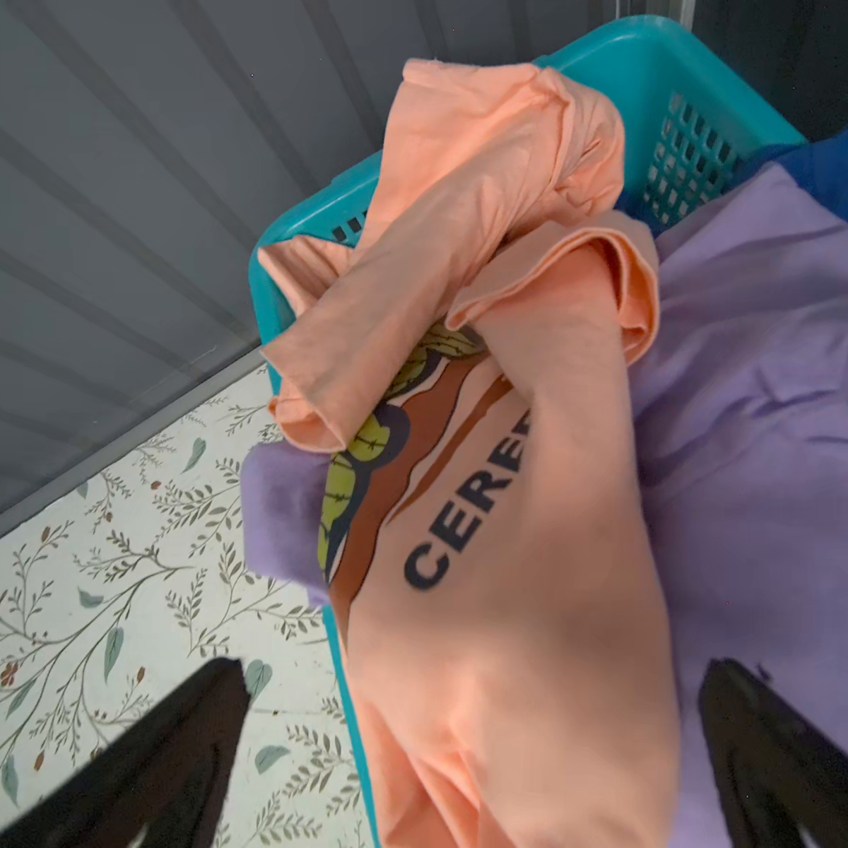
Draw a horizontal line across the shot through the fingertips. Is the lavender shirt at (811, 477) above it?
yes

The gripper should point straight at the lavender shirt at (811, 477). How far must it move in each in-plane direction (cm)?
8.2 cm to the right, 2.4 cm up

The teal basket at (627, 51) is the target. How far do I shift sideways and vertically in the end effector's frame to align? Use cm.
8.7 cm to the right, 13.5 cm up

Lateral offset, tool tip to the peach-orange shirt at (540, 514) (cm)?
1.9 cm to the right

